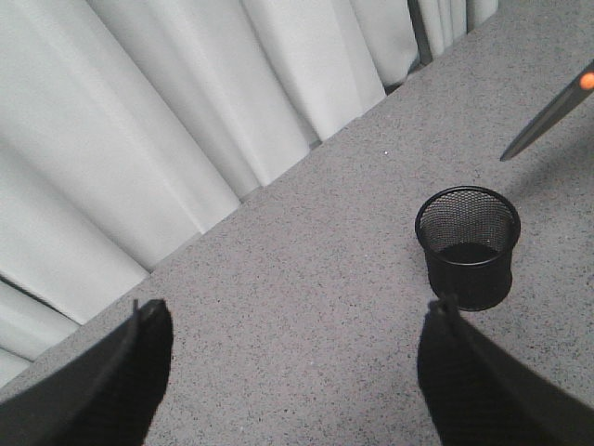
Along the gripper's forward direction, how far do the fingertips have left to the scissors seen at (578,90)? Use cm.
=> 21.6 cm
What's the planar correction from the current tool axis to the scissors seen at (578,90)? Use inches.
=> right by 7.5 in; up by 1.4 in
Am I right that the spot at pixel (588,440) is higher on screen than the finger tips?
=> no
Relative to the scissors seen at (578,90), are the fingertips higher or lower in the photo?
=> lower
